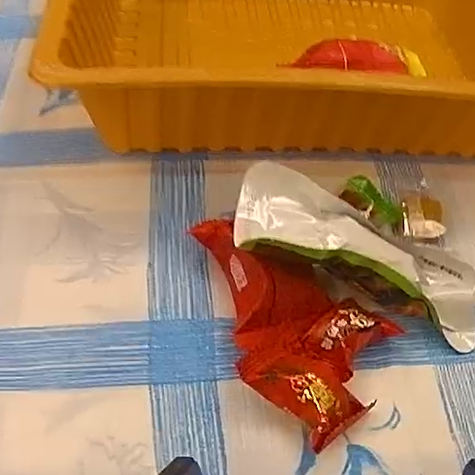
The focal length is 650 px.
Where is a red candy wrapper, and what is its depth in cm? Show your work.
Pixel: (299, 383)
Edges: (265, 349), (344, 429)
Size in pixels = sqrt((344 - 265)**2 + (429 - 349)**2) = 112 px
True size ~ 4.2 cm
Distance from the camera = focal length * true size / size in pixels = 650 * 4.2 / 112 = 24.4 cm
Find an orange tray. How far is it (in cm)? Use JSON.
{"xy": [178, 9], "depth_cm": 38.5}
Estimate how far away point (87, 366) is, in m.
0.240
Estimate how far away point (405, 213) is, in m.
0.303
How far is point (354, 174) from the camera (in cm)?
32.5
